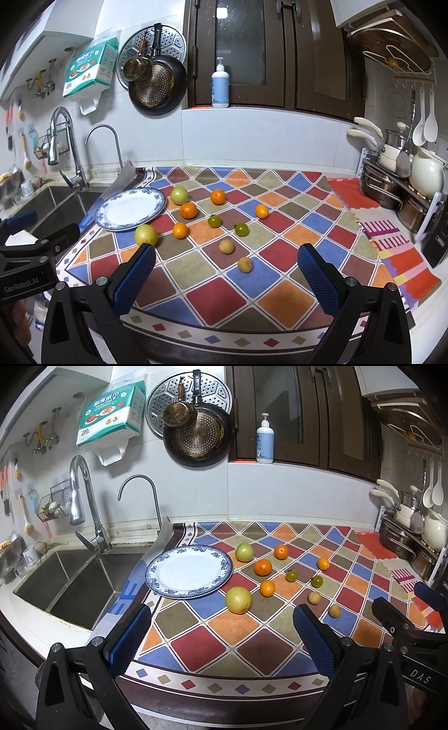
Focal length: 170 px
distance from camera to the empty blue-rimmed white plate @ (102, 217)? 37.8 centimeters.
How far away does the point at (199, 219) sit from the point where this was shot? 40.7 centimeters.
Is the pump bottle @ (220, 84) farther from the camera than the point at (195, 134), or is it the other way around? The point at (195, 134).
